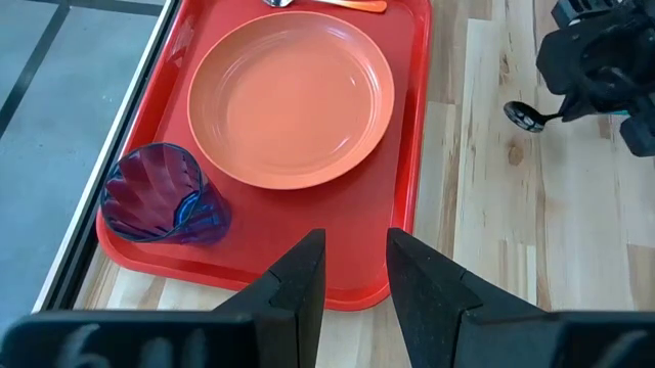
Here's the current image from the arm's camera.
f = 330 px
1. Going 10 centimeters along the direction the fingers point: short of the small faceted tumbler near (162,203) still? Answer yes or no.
Yes.
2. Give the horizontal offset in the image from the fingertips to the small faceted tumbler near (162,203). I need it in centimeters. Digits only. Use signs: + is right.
-20
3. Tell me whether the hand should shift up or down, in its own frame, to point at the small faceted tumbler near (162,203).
down
